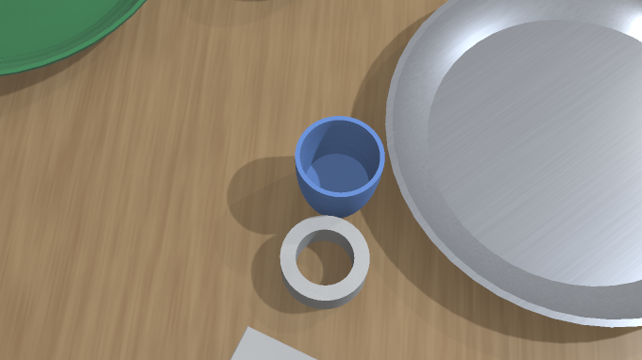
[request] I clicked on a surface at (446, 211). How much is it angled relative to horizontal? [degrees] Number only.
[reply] 30
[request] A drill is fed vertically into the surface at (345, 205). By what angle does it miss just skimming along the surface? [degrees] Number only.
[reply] 3
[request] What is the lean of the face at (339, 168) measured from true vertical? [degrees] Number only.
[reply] 90
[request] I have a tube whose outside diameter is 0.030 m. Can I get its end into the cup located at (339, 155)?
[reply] yes
